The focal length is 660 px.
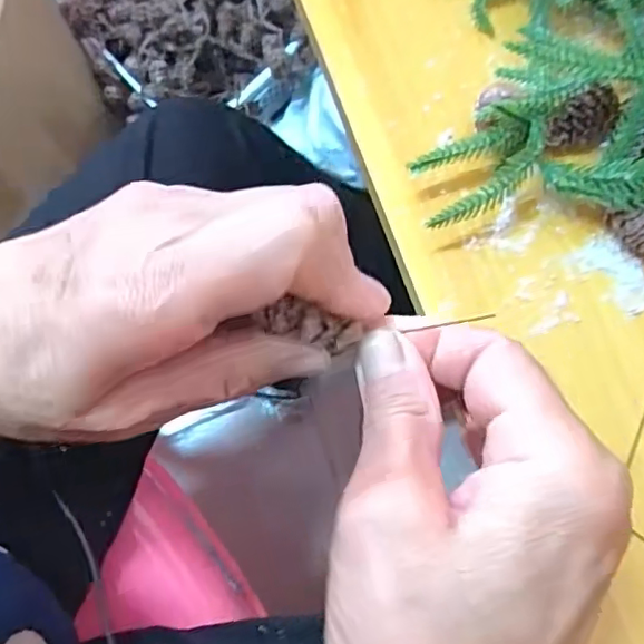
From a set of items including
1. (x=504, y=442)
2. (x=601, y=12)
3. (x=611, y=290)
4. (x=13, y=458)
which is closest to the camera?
(x=504, y=442)

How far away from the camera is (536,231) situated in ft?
0.969

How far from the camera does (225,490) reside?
2.522 feet

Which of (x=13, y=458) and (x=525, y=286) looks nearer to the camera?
(x=525, y=286)

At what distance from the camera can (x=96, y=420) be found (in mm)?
172

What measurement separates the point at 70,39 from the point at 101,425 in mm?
750

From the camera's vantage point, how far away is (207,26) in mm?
756

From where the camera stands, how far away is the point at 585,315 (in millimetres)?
285

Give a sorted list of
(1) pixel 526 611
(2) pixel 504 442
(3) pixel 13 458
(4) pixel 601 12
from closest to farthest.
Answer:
(1) pixel 526 611, (2) pixel 504 442, (4) pixel 601 12, (3) pixel 13 458

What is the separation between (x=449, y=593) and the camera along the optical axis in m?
0.131

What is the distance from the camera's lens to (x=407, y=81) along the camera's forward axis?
1.053 ft

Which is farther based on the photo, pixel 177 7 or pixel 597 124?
pixel 177 7

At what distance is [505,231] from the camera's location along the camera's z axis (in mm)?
297

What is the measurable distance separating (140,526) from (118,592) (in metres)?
0.046

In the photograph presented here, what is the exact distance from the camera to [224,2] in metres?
0.753

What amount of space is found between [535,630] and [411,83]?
10.25 inches

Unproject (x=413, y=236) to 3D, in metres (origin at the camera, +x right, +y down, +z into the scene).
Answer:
(0.042, -0.039, 0.299)

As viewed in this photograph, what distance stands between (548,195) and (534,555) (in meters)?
0.205

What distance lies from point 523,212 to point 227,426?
554 mm

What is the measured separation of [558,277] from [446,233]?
53mm

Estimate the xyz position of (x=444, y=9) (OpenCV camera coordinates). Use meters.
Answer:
(0.062, -0.160, 0.337)

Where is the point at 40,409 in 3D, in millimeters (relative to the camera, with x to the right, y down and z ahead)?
(-72, 22, 168)

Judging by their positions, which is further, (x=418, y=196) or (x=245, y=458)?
(x=245, y=458)
